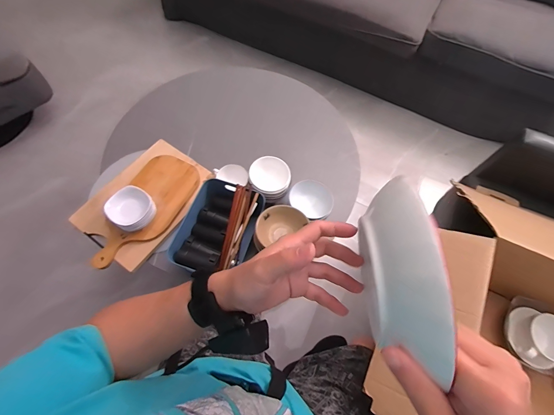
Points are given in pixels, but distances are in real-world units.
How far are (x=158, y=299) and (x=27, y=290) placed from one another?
1.37 m

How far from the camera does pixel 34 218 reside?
1.32m

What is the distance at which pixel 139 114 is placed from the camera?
0.92 metres

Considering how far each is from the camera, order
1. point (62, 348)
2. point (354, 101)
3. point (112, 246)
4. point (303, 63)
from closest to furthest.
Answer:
1. point (62, 348)
2. point (112, 246)
3. point (354, 101)
4. point (303, 63)

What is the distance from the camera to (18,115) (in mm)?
1268

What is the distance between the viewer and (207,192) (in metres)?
0.75

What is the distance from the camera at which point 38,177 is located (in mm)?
1341

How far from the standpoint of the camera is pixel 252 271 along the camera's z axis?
0.26 meters

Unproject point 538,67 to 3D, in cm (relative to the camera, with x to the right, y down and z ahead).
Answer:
(109.1, -58.5, 121.2)

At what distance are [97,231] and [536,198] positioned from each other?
1336mm

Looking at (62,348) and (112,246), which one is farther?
(112,246)

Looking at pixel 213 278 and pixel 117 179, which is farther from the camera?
pixel 117 179

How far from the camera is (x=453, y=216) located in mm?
1001

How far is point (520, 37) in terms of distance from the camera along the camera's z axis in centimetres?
130.4

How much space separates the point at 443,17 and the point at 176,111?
1.26 metres

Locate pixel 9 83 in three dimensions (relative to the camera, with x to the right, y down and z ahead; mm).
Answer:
(-1055, -489, 1144)

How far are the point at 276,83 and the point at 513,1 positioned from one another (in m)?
1.47

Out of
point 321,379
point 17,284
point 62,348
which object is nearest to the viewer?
point 62,348

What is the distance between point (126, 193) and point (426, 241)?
0.71 meters

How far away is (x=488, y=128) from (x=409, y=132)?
39.3 centimetres

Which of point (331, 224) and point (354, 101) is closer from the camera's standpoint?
point (331, 224)

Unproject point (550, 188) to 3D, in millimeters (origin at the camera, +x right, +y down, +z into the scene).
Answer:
(857, -61, 911)

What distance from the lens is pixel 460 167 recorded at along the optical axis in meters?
1.44
